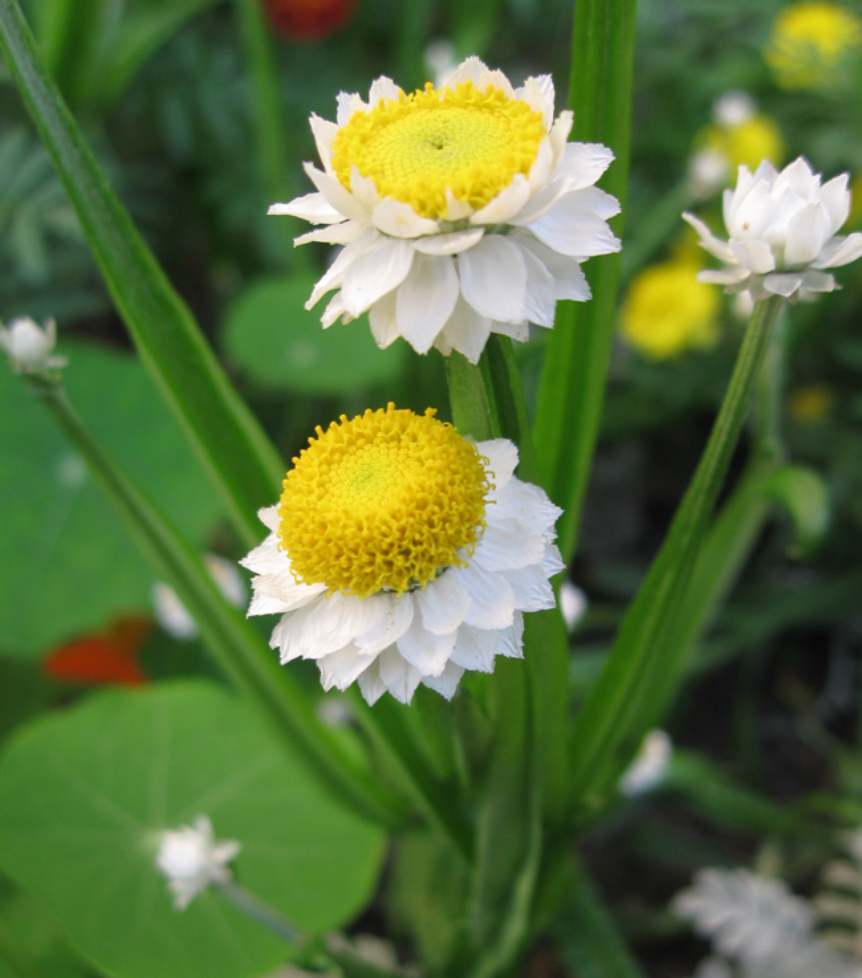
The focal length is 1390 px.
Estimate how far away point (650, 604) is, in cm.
10.2
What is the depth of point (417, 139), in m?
0.08
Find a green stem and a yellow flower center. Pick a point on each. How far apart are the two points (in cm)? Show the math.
Green stem: pixel (659, 599), depth ≈ 9.9 cm
Yellow flower center: pixel (439, 146), depth ≈ 7.8 cm
Offset across the image ≈ 3.2 cm
Depth offset = 9.9 - 7.8 = 2.1 cm
Distance = √(offset across the image² + depth offset²) = √(3.2² + 2.1²) = 3.8 cm
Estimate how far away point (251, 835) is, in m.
0.13
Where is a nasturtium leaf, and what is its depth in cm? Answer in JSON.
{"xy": [303, 342], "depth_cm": 19.1}
